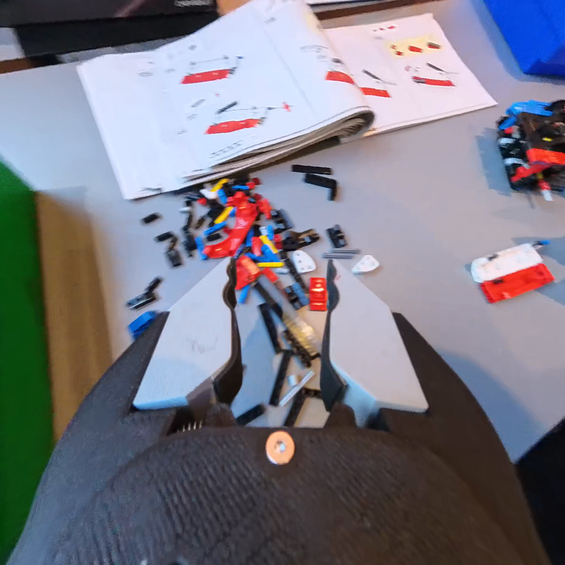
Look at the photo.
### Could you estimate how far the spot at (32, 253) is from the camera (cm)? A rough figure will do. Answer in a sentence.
The camera is 20cm from the spot at (32, 253).

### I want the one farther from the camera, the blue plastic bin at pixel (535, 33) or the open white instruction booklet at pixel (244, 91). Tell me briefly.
Probably the blue plastic bin.

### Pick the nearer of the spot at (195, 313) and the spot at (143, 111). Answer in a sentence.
The spot at (195, 313) is nearer.

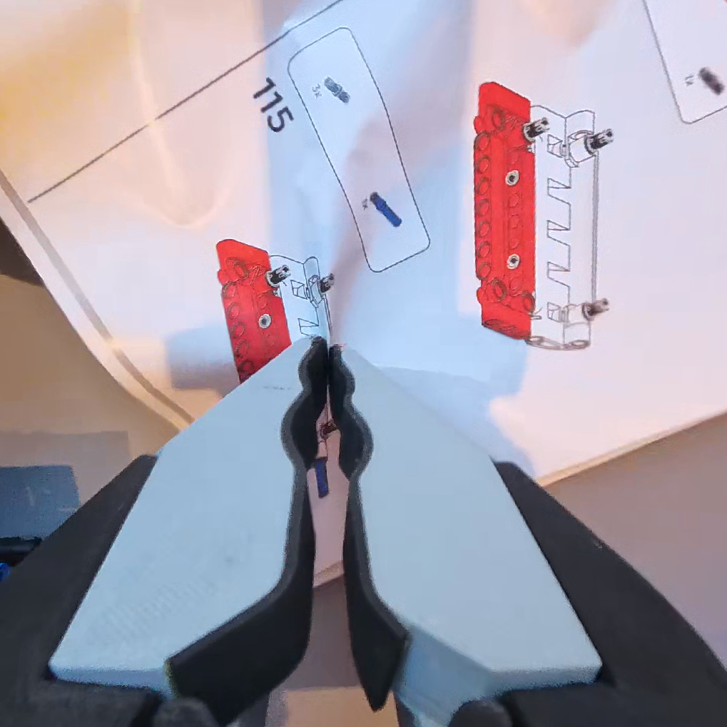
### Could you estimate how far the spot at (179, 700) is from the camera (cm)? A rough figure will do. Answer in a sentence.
The camera is 6cm from the spot at (179, 700).

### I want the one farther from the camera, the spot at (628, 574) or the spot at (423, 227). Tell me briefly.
Probably the spot at (423, 227).

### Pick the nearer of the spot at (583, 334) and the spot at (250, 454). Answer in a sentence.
The spot at (250, 454) is nearer.

